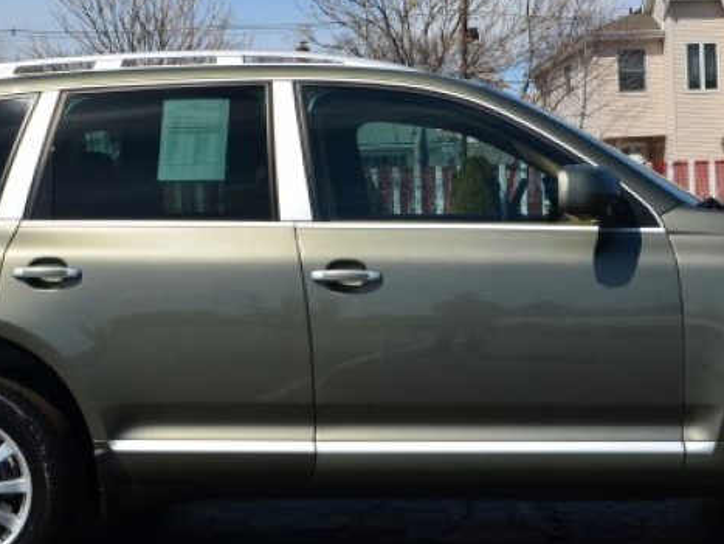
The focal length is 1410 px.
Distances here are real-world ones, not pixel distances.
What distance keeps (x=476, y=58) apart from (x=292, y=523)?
23.9 m

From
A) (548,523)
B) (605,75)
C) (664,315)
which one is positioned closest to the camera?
(664,315)

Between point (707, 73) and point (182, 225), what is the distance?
3459 cm

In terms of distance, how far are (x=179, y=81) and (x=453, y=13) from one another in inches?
965

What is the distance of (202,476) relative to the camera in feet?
15.9

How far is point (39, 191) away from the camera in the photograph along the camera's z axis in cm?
494

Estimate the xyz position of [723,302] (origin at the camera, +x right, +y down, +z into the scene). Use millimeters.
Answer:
(1204, 103, 4698)

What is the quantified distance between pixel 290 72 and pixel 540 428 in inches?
60.2

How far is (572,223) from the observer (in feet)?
15.7

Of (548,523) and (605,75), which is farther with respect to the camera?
(605,75)

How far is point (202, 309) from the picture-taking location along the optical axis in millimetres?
4756

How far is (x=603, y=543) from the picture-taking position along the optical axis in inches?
220

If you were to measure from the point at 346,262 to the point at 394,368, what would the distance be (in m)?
0.39

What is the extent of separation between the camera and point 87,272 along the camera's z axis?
15.7 feet

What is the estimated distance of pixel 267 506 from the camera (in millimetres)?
6311

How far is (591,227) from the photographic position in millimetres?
4765

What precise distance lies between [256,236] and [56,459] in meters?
1.02

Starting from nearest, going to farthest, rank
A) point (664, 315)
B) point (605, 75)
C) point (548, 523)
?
point (664, 315) < point (548, 523) < point (605, 75)

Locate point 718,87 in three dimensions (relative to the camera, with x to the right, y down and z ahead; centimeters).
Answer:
(954, -494, 3756)

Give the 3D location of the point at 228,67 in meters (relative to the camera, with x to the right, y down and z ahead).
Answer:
(-0.48, -0.74, 5.08)

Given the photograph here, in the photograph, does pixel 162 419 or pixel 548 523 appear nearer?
pixel 162 419

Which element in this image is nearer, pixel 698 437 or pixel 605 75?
pixel 698 437

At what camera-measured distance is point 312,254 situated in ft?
15.6
